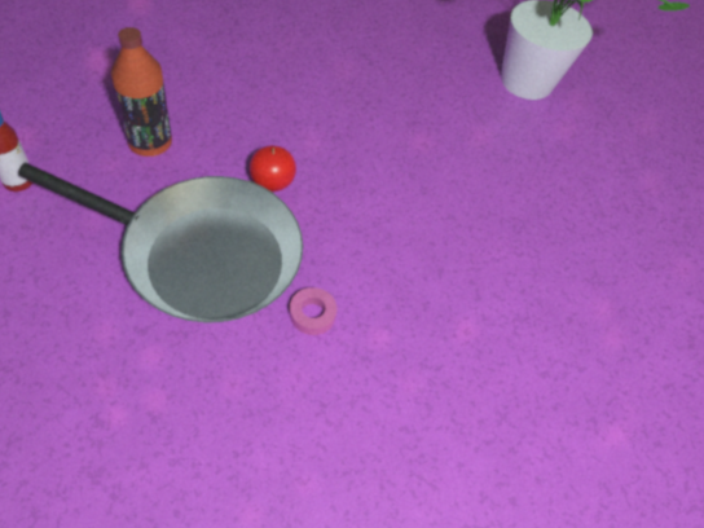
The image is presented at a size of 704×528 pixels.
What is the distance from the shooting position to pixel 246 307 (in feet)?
2.83

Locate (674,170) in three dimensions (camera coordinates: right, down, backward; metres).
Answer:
(0.542, -0.158, -1.111)

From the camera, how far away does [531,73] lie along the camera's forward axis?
1.11m

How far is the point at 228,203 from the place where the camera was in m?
0.94

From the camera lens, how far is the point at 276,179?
93.7cm

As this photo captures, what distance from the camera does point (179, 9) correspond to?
1198 millimetres

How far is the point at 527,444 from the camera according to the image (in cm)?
81.1

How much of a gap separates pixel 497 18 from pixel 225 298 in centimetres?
82.4

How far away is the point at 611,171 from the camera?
109.2cm

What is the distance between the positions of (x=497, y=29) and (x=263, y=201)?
652mm

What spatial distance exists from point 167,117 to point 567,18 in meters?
0.69

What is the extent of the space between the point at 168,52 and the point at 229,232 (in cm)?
41.4

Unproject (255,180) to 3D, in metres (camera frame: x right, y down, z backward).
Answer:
(-0.143, -0.123, -0.950)

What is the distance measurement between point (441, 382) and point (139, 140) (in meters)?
0.56

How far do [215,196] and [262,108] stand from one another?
0.22m

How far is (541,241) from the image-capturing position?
99.1cm

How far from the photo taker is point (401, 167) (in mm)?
1041

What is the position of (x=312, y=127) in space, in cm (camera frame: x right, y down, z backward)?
(-6.6, -22.6, -106.8)
